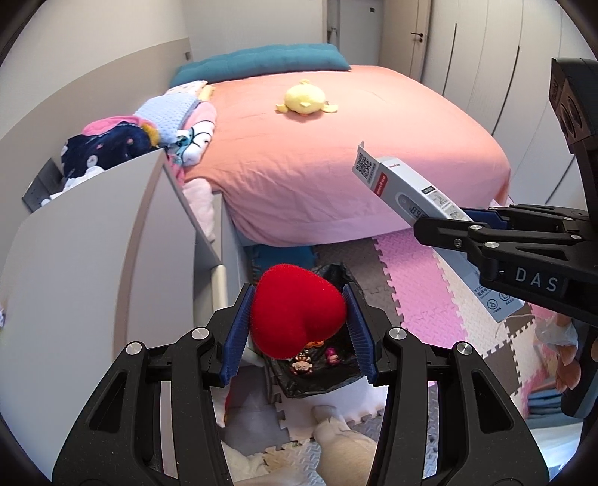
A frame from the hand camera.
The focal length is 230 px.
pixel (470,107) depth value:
139.5 centimetres
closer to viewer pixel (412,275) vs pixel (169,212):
pixel (169,212)
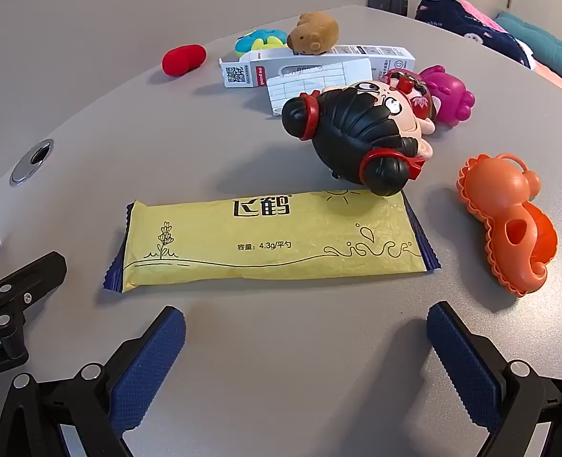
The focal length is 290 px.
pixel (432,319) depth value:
9.9 centimetres
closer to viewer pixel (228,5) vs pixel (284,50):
pixel (284,50)
